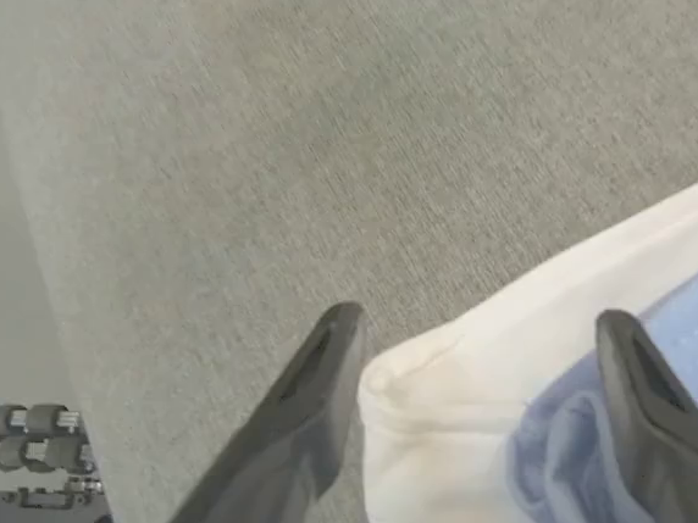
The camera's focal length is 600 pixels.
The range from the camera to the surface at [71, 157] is 26.1 centimetres.
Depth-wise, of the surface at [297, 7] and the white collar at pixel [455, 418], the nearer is the white collar at pixel [455, 418].
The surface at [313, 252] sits 19.5 centimetres from the camera.
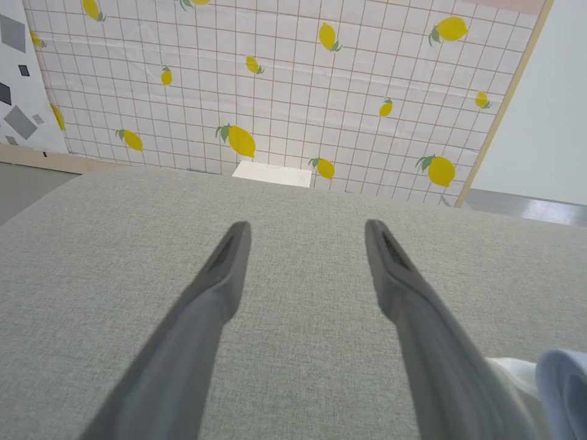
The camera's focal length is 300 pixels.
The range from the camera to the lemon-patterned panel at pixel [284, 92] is 78.3 centimetres.
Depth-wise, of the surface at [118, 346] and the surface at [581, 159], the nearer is the surface at [118, 346].
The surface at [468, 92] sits 73.5 centimetres from the camera.
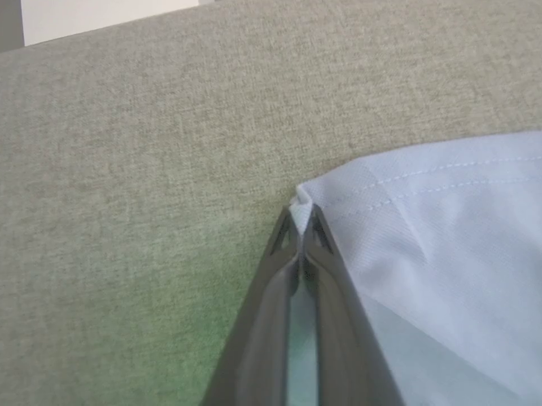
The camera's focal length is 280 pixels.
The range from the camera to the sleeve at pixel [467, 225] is 9.9 centimetres.
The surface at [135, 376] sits 9.8 centimetres from the camera.
